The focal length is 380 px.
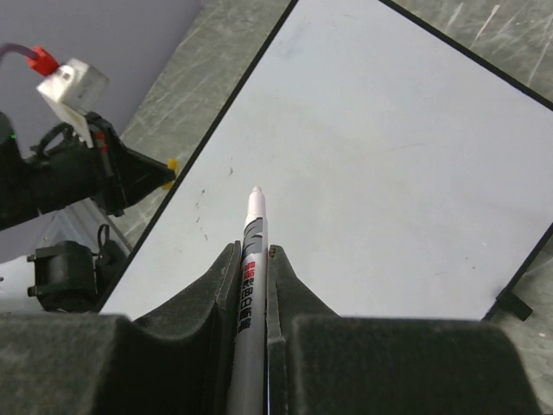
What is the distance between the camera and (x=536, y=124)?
0.319m

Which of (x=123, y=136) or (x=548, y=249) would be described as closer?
(x=548, y=249)

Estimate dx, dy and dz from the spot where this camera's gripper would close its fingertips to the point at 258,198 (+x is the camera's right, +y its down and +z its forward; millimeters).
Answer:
(0, -22, 24)

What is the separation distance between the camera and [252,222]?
0.156 m

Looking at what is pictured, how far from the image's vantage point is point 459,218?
0.327 m

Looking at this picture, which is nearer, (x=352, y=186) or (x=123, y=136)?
(x=352, y=186)

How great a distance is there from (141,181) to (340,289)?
10.02 inches

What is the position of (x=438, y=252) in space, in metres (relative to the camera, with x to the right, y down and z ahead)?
(0.142, 0.040, 0.329)

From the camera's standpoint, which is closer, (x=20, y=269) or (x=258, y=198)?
(x=258, y=198)

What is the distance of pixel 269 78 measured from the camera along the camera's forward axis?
33.0 centimetres

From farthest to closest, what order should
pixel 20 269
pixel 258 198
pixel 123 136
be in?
pixel 123 136
pixel 20 269
pixel 258 198

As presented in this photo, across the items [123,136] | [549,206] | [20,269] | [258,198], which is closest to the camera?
[258,198]

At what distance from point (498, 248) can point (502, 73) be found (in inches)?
5.88

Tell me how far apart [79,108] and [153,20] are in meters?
0.460

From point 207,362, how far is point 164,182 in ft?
1.384

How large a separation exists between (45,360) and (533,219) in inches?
14.90

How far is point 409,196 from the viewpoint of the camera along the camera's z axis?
1.078ft

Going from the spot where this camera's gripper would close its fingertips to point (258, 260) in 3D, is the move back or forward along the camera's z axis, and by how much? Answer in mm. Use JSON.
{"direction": "back", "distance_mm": 20}

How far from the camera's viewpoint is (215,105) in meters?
0.623

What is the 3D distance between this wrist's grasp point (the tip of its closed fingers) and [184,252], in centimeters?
21.0

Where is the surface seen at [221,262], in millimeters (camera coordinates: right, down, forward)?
(-18, 18, 120)

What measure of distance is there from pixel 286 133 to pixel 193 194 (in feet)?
0.330

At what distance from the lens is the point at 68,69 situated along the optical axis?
1.067ft

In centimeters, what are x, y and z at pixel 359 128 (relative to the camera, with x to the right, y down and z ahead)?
(7.2, -6.9, 32.8)

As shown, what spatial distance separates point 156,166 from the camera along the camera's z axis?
442mm

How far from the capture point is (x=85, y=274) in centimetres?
49.7

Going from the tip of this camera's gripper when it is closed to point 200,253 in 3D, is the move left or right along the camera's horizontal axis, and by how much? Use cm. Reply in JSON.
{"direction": "left", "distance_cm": 6.1}
